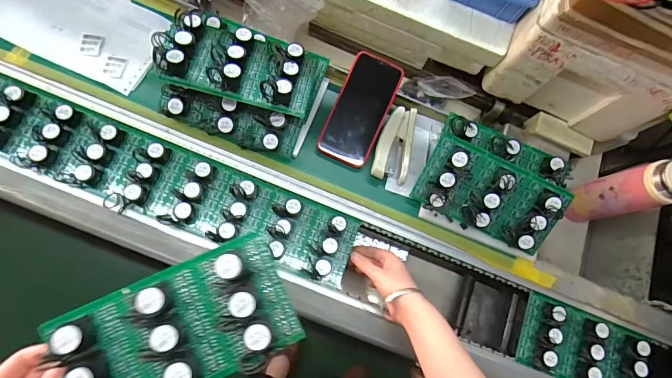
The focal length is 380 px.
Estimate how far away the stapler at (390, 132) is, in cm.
56.2
